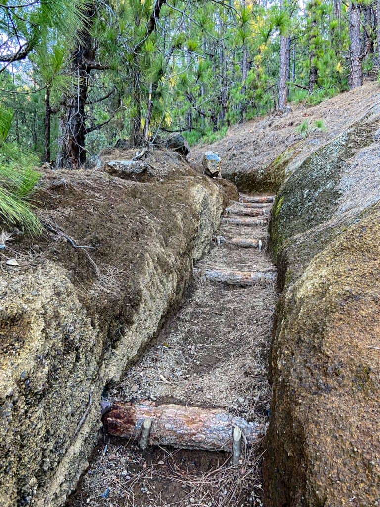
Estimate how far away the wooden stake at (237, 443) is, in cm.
151.5
